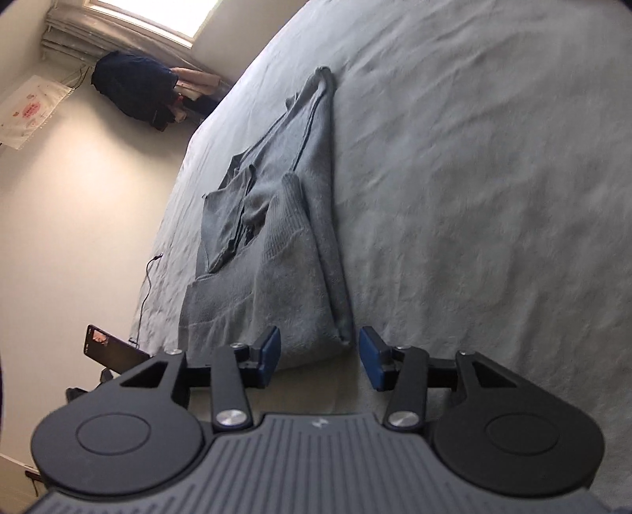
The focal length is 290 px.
estimated depth of the point at (235,179): 42.6cm
estimated depth of the point at (352,223): 19.6cm
estimated depth of the point at (376,341): 11.4cm
